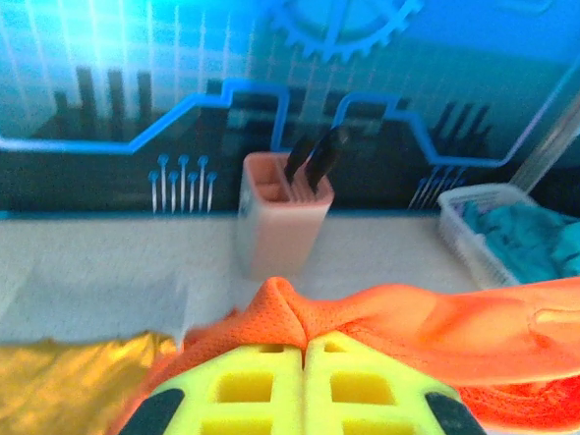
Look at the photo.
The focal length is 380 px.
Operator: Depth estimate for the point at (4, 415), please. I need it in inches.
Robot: Approx. 18.7 in.
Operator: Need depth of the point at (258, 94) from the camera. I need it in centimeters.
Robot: Approx. 66.5 cm.
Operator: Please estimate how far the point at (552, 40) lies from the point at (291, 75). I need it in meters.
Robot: Approx. 0.516 m.
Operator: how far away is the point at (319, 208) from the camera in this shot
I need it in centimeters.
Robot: Approx. 60.5 cm.
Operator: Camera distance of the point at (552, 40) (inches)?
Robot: Approx. 28.0 in.
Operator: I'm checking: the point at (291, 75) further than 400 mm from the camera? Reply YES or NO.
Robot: YES.
